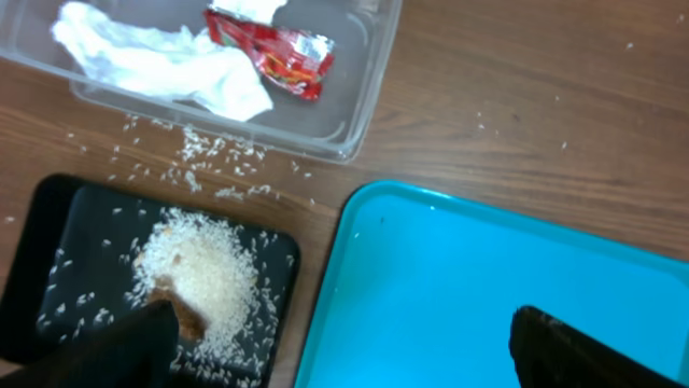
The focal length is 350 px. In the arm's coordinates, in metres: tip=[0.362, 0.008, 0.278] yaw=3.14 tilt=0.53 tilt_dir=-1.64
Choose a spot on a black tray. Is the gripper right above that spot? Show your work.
Black tray: at (72, 221)
Where the gripper would land: (334, 245)
Error right in the image ≈ -0.279 m
Error up in the image ≈ 0.023 m
Image right, in the arm's axes = (cos(yaw), sin(yaw)) = (cos(3.14), sin(3.14)) = (-1.000, 0.002)
Image up, in the arm's axes = (-sin(yaw), cos(yaw)) = (-0.002, -1.000)
Move = error right × image right + error up × image up = -0.279 × (-1.000, 0.002) + 0.023 × (-0.002, -1.000) = (0.279, -0.024) m
Target = tip + move = (0.362, 0.008) + (0.279, -0.024) = (0.641, -0.016) m
Length of the move = √(0.279² + (-0.024)²) = 0.280 m
Lined up (within 0.02 m)? 0.280 ≥ 0.02, so no
